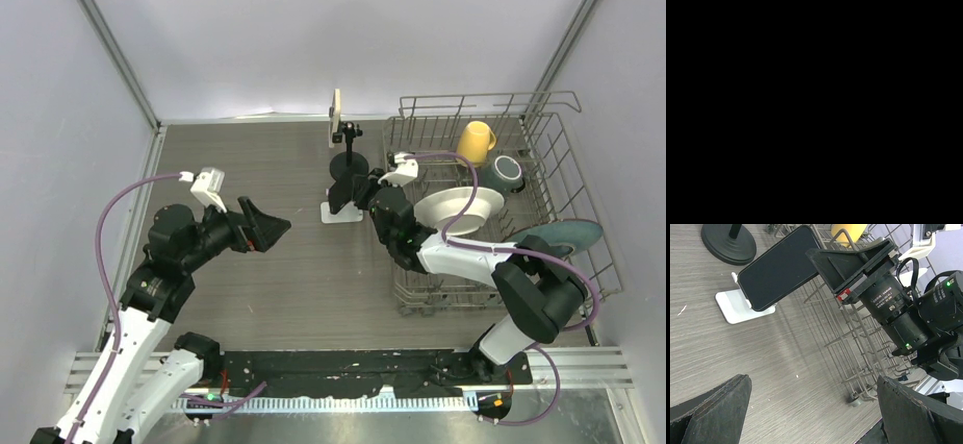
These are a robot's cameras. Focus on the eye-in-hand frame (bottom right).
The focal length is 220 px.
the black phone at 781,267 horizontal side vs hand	left
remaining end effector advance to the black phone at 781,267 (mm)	261
